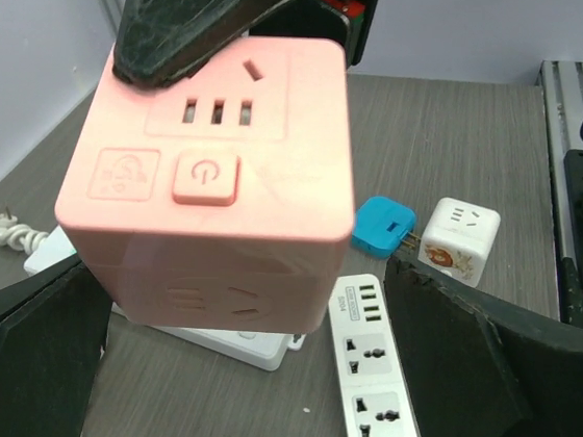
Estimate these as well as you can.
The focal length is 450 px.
Suppose something hits the white square adapter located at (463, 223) on the side next to the pink cube socket. Does the white square adapter move right or left in the image?

right

Pulling the white square adapter to centre it in the picture: is the trailing edge its left or right side?

right

If a fog effect that thickens with distance were added to this image, which of the white square adapter or the pink cube socket would stay more clearly visible?

the pink cube socket

Suppose a depth sensor read the white square adapter as exactly as far away as the pink cube socket, and the reading for the pink cube socket was accurate. Was the reading for the white square adapter too low or too high?

too low

